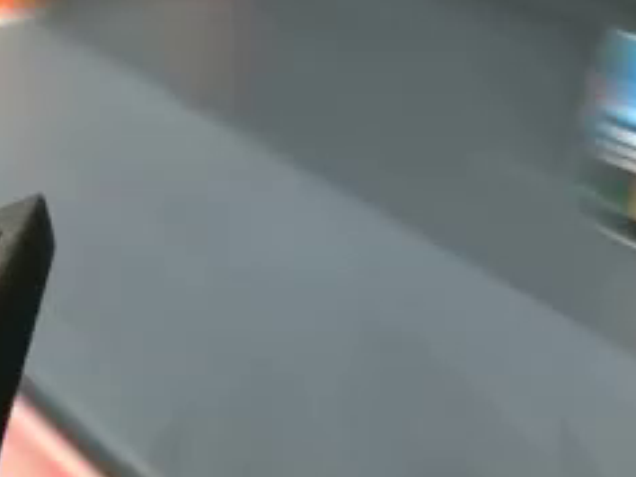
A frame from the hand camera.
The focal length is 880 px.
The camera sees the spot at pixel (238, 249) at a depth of 0.287 metres.
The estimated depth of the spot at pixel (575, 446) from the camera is 0.233 metres.
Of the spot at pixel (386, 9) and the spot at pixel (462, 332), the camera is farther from the spot at pixel (386, 9).
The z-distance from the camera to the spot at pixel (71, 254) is 0.281 metres.
